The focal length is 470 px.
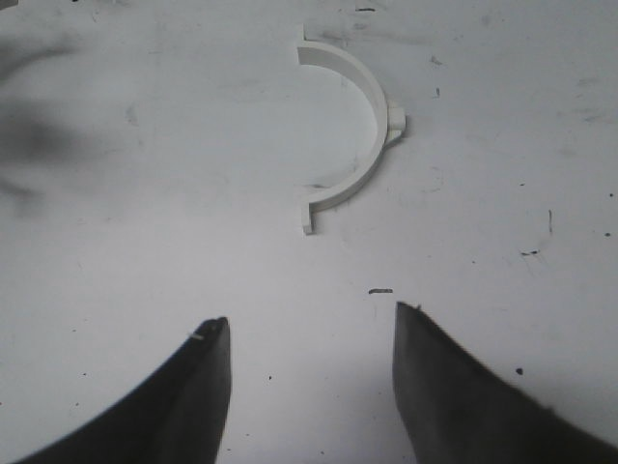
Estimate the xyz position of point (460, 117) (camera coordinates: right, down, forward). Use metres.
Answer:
(0.108, -0.072, 0.334)

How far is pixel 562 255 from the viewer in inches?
11.87

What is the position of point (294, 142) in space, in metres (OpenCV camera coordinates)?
(-0.009, -0.056, 0.338)

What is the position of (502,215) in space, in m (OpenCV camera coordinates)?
(0.128, -0.004, 0.312)

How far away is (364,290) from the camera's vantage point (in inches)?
11.97

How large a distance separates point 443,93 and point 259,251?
6.78 inches

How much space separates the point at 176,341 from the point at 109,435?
245 mm

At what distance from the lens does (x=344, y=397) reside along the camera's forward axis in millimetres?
287

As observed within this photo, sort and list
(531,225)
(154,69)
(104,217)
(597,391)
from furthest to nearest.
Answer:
(154,69) → (104,217) → (531,225) → (597,391)

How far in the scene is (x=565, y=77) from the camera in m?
0.336

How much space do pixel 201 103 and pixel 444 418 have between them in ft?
1.021

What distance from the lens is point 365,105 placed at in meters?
0.343

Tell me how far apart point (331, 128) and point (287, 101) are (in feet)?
0.129

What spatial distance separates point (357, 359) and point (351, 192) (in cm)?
10.7

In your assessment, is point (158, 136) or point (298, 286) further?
point (158, 136)

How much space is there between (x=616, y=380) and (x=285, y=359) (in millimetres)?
195

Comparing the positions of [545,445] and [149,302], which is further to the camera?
[149,302]

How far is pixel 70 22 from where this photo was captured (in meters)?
0.379

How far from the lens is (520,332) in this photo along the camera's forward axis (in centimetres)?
29.0

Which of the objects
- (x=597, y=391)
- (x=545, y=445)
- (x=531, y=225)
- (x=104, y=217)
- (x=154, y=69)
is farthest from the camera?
(x=154, y=69)

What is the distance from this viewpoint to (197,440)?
3.39 inches

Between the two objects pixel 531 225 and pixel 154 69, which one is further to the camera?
pixel 154 69

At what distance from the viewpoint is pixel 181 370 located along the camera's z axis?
0.087 m
